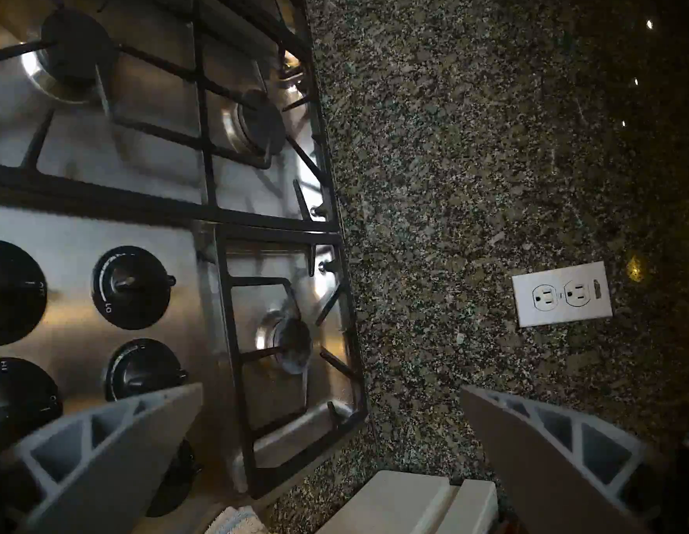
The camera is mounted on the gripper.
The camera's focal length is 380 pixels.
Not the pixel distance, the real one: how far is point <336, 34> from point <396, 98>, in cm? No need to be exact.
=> 18 cm.
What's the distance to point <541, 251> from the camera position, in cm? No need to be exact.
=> 48 cm.
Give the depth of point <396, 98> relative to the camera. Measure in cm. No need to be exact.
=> 59 cm.
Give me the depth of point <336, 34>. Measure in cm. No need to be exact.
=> 65 cm.
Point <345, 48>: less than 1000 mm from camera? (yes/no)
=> Yes.
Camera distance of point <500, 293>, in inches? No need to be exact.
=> 20 in.
